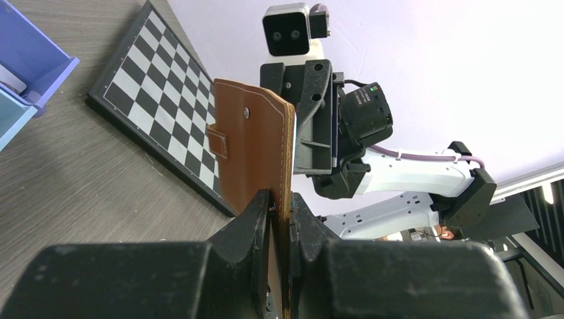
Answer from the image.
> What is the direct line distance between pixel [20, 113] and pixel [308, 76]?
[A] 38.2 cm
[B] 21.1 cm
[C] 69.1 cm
B
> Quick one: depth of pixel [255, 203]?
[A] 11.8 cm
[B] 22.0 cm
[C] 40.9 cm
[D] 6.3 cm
A
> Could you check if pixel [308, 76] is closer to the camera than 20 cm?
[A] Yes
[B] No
B
